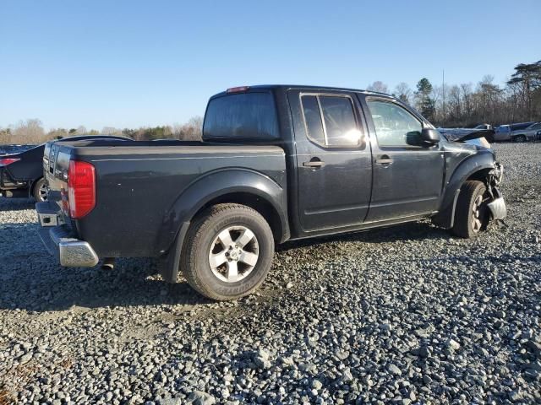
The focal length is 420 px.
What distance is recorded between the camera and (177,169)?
3.47 m

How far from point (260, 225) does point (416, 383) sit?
189 cm

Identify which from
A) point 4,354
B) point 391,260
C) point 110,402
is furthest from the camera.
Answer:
point 391,260

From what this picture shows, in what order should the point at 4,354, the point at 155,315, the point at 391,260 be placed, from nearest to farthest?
the point at 4,354 < the point at 155,315 < the point at 391,260

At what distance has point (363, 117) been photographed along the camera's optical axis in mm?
4680

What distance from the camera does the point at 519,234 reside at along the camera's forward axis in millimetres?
5676

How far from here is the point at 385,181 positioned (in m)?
4.71

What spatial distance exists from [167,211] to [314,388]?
182 cm

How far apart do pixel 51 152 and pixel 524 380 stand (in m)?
4.21

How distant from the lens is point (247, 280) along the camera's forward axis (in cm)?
387

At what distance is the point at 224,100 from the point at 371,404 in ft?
12.4

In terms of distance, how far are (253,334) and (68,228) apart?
183 cm

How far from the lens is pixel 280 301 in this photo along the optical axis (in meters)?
3.77

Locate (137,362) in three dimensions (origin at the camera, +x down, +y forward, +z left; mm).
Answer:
(1077, 2809, 895)

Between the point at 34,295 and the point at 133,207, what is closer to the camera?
the point at 133,207

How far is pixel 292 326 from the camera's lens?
129 inches

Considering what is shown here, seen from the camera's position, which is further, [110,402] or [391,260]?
[391,260]

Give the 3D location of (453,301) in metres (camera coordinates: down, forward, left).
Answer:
(0.85, 3.59, -1.57)

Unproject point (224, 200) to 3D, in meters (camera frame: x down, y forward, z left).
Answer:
(-0.02, 3.91, 0.43)

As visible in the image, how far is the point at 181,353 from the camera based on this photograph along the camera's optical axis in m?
2.93

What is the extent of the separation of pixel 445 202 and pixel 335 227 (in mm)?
1799

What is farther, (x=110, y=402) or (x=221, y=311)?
(x=221, y=311)

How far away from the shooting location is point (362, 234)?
5.95m
